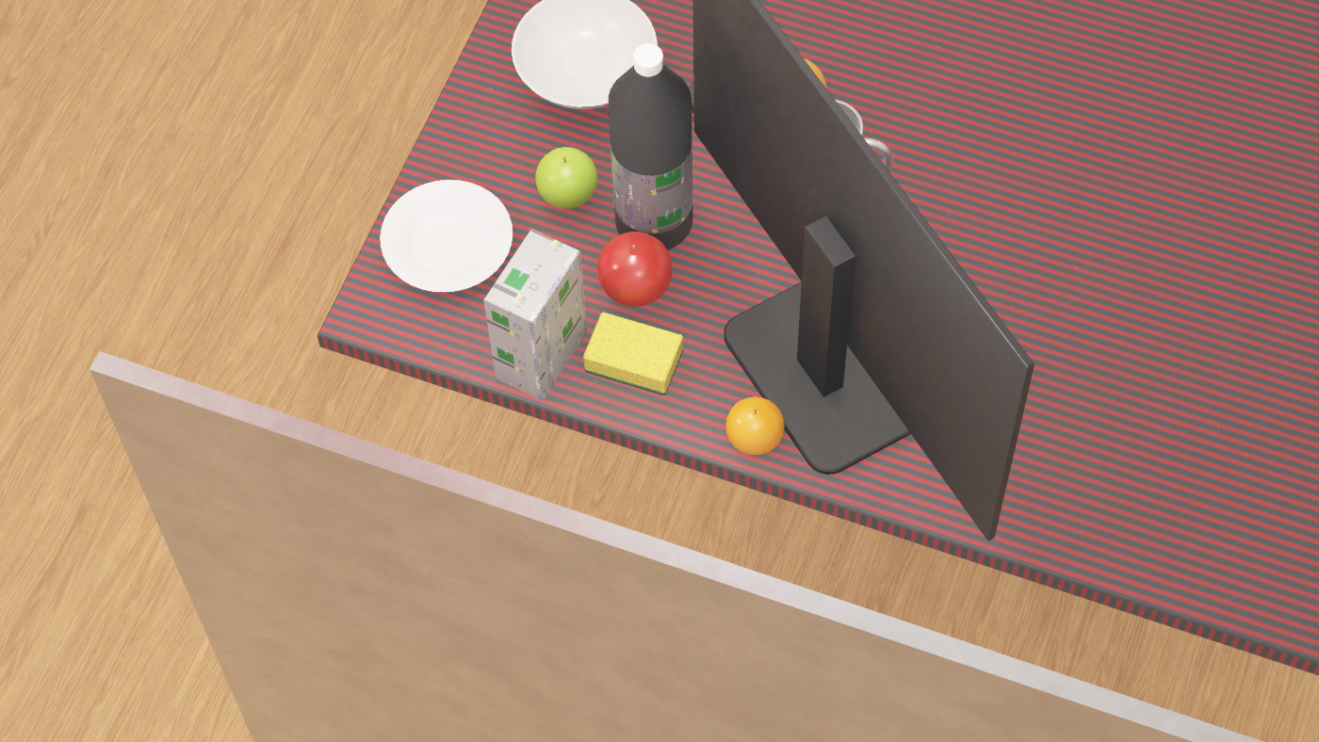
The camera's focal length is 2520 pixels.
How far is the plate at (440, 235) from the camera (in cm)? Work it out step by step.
Actual size ≈ 14.7 cm
Endpoints: (381, 235), (512, 235)
Apparent size = 512 - 381 = 131 px
Distance = focal length · actual size / apparent size = 2520 · 14.7 / 131 = 282.8 cm
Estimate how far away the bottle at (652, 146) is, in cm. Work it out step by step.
Actual size ≈ 8.6 cm
Endpoints: (610, 148), (691, 146)
Apparent size = √((691 - 610)² + (148 - 146)²) = 81 px
Distance = focal length · actual size / apparent size = 2520 · 8.6 / 81 = 267.6 cm
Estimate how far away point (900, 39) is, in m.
2.969
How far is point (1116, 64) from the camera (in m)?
2.945
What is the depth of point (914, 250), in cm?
234.5
